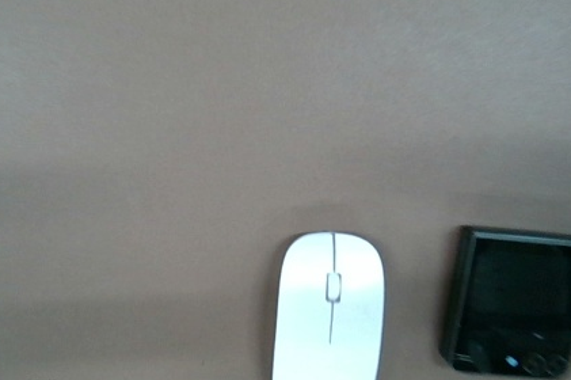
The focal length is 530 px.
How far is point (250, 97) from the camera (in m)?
0.277
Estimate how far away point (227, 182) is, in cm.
28.5
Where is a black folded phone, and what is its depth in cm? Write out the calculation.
Location: (517, 304)
Edge pixels: (503, 375), (530, 232)
Apparent size = sqrt((530 - 503)^2 + (375 - 232)^2) = 146 px
Actual size: about 8.3 cm
Distance = focal length * actual size / apparent size = 530 * 8.3 / 146 = 30.1 cm
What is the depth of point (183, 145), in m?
0.281
